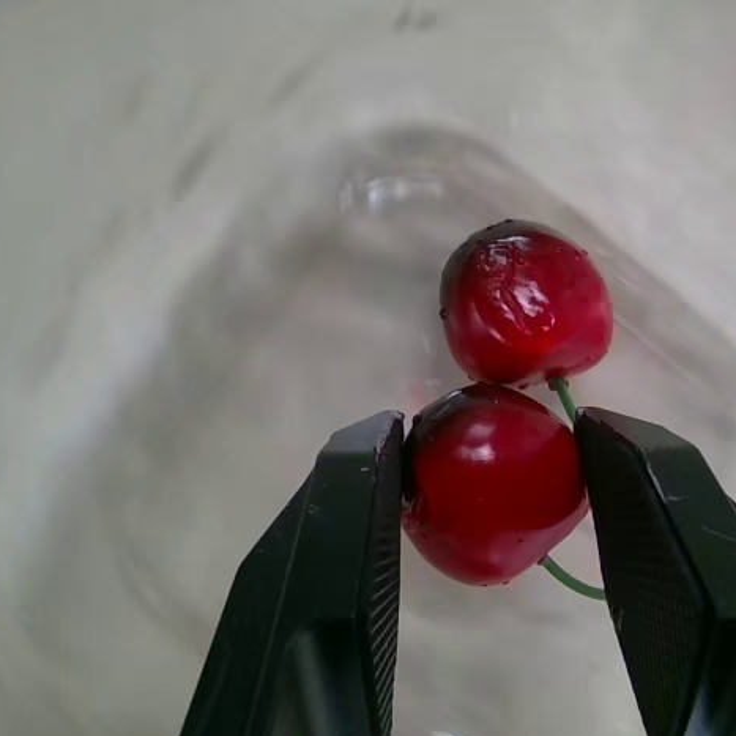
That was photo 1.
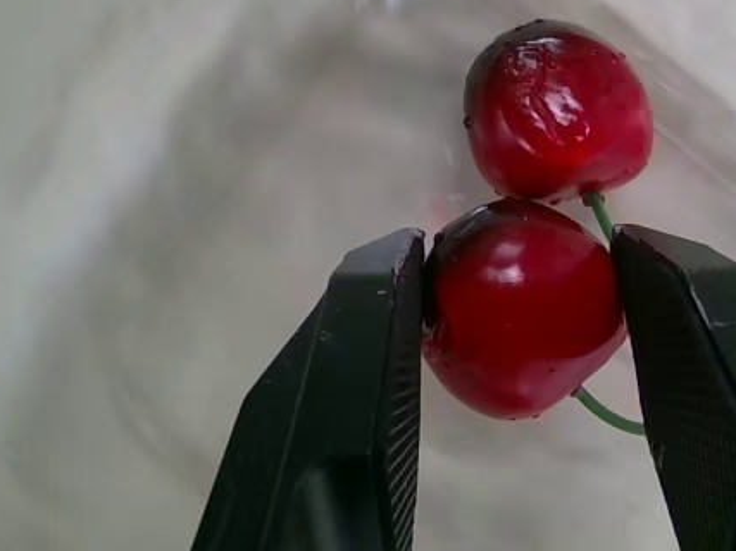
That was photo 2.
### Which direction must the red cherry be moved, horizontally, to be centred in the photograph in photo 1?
left

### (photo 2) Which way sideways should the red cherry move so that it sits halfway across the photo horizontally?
left

